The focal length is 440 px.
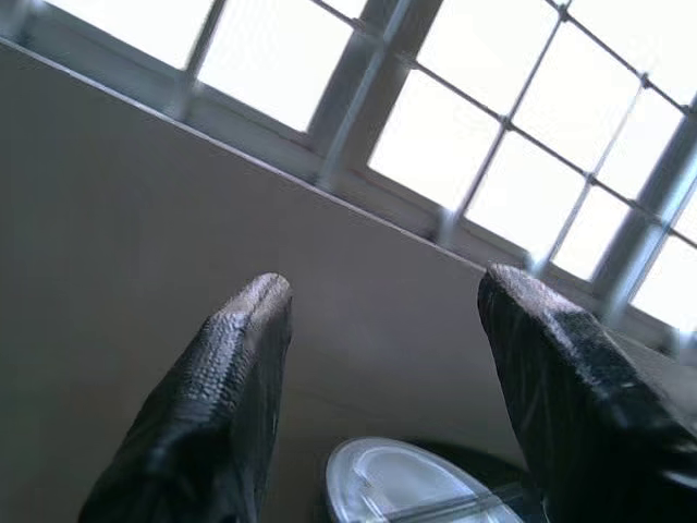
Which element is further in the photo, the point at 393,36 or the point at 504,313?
the point at 393,36

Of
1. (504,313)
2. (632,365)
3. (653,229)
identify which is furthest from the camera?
(653,229)

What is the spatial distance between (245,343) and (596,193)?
855mm

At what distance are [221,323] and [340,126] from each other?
517mm

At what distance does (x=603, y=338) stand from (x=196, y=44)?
55.1 cm

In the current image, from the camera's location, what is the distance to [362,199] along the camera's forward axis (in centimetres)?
59.7

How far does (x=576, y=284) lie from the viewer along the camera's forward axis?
2.569 feet

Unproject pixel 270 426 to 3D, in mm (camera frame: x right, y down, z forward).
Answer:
(-14, 30, 78)

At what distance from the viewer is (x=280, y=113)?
0.543 metres

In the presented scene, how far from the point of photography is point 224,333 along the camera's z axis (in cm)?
7.2

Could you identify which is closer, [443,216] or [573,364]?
[573,364]

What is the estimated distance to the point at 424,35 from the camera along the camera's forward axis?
1.878 feet

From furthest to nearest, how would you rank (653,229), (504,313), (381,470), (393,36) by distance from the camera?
(653,229) → (393,36) → (381,470) → (504,313)

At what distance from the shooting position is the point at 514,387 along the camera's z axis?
0.081m

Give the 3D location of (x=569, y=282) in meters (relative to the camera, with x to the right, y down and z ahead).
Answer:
(0.391, 0.047, 0.779)

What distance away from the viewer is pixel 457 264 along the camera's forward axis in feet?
1.769

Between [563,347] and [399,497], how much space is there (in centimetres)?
39.7

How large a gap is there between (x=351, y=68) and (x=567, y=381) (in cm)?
55.2

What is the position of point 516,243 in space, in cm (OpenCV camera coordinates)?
(27.2, -2.0, 70.9)

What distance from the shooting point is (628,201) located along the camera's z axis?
0.817 meters

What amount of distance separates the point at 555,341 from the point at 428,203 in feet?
1.844

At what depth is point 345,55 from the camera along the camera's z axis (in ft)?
1.807
